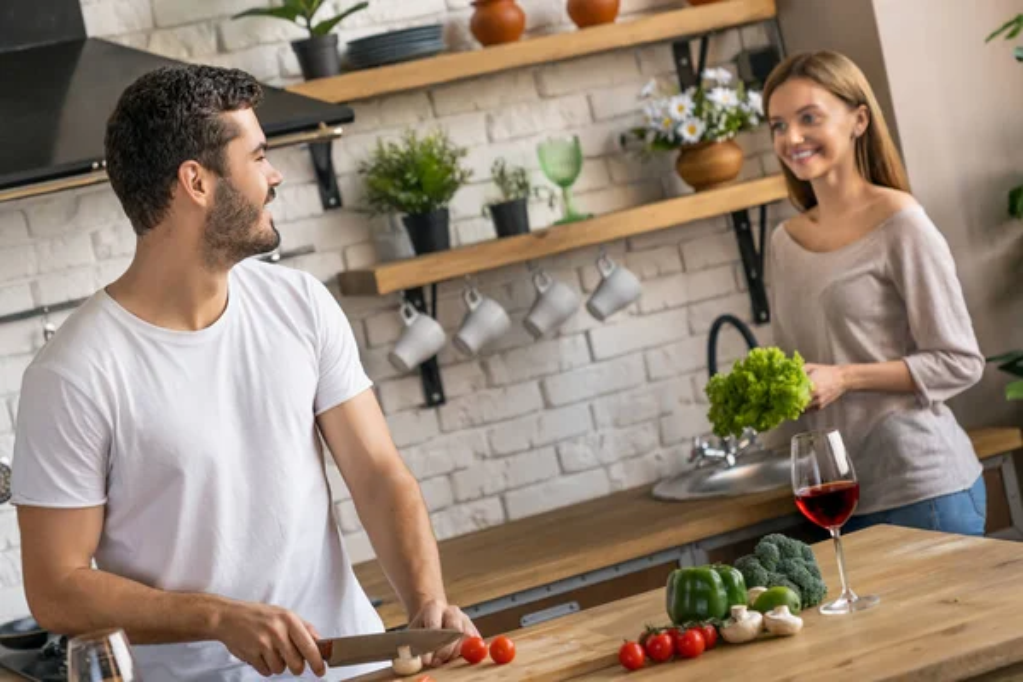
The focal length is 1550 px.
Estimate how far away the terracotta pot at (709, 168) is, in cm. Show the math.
Endpoints: (676, 172), (743, 156)
Actual size ≈ 18.3 cm
Size in the image = sqrt((743 - 676)^2 + (172 - 156)^2) = 69 px
Distance from the camera = focal length * actual size / size in the image = 1550 * 18.3 / 69 = 411.1 cm
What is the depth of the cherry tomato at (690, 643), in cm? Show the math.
Endpoints: (690, 628), (690, 658)
Actual size ≈ 4.0 cm
Size in the image = 658 - 628 = 30 px
Distance from the camera = focal length * actual size / size in the image = 1550 * 4.0 / 30 = 206.7 cm
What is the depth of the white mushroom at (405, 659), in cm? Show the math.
Endpoints: (391, 662), (422, 662)
Actual size ≈ 4.2 cm
Size in the image = 422 - 391 = 31 px
Distance from the camera = focal length * actual size / size in the image = 1550 * 4.2 / 31 = 210.0 cm
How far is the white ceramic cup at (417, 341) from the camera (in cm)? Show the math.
Endpoints: (430, 316), (396, 369)
Actual size ≈ 16.2 cm
Size in the image = sqrt((430 - 396)^2 + (369 - 316)^2) = 63 px
Distance from the camera = focal length * actual size / size in the image = 1550 * 16.2 / 63 = 398.6 cm
